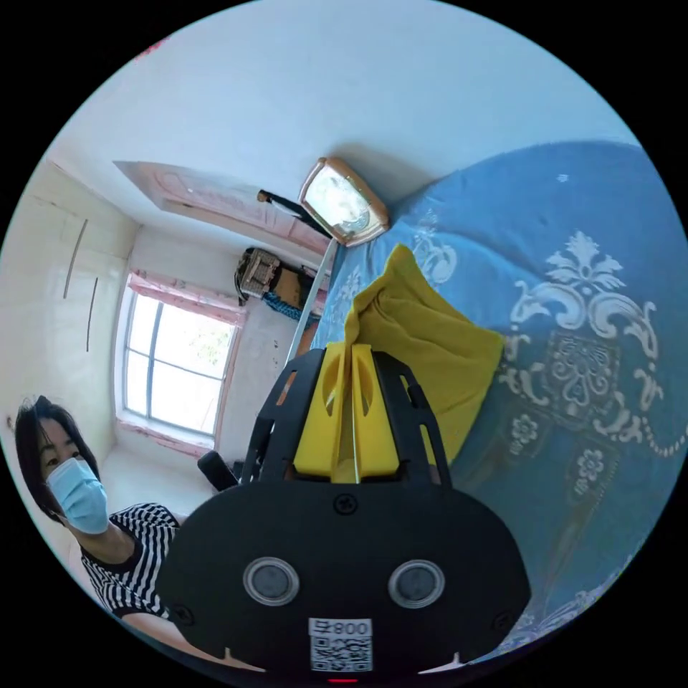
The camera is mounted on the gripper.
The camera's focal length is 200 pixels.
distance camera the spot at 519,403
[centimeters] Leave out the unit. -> 27.0
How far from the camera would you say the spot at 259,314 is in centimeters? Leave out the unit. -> 356.2
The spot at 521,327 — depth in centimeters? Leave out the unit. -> 29.9
